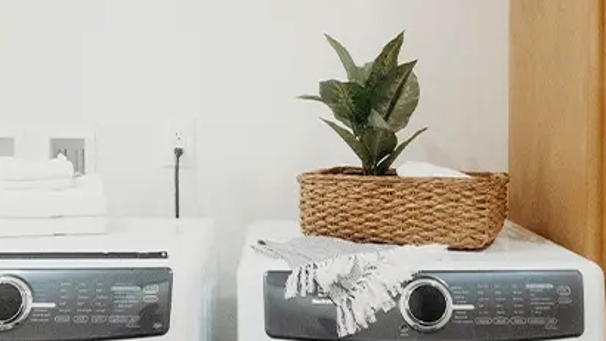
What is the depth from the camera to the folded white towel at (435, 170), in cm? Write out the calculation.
Opposite edges: (396, 172), (466, 174)
Actual size across the view ≈ 14.3 cm
Apparent size = √((466 − 396)² + (174 − 172)²) = 70 px
Focal length ≈ 1030 px
Depth = focal length × actual size / apparent size = 1030 × 14.3 / 70 = 210.4 cm
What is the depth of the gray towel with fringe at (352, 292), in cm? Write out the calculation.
Opposite edges: (253, 243), (444, 255)
Actual size across the view ≈ 33.8 cm
Apparent size = √((444 − 253)² + (255 − 243)²) = 191 px
Depth = focal length × actual size / apparent size = 1030 × 33.8 / 191 = 182.3 cm
